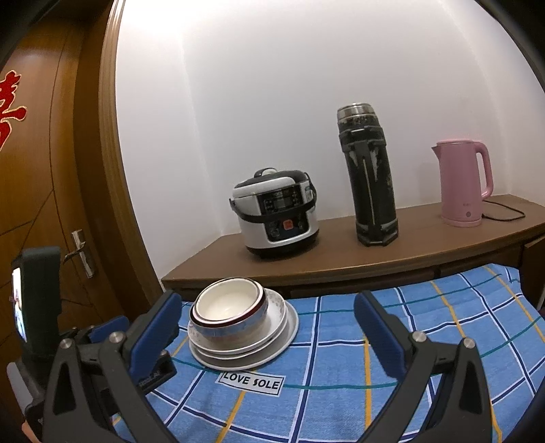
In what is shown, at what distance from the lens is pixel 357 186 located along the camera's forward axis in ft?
1.427

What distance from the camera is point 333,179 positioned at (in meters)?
0.713

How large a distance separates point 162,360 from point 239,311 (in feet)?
0.647

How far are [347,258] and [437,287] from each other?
8.10 inches

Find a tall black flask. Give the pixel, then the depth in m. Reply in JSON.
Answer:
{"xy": [371, 177], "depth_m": 0.383}

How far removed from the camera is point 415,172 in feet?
1.986

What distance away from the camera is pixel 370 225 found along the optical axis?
1.400 ft

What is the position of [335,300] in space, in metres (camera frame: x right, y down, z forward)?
(0.131, 0.127, 0.365)

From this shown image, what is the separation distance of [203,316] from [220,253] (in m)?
0.404

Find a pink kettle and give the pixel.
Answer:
(463, 182)

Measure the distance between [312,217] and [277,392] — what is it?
0.404 meters

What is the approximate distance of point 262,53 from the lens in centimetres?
61.8

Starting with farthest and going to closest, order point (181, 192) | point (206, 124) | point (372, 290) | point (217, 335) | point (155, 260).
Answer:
point (206, 124) → point (181, 192) → point (155, 260) → point (372, 290) → point (217, 335)

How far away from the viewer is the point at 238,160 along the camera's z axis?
0.792 metres

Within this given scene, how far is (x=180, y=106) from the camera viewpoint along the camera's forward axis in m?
0.693

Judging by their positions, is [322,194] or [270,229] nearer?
[270,229]

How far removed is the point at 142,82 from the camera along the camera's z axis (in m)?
0.485

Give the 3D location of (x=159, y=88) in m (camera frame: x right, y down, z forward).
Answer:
(-0.402, -0.543, 0.565)

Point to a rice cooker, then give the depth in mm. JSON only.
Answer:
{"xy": [278, 218], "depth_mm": 473}

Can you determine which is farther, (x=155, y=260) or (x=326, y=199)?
(x=326, y=199)
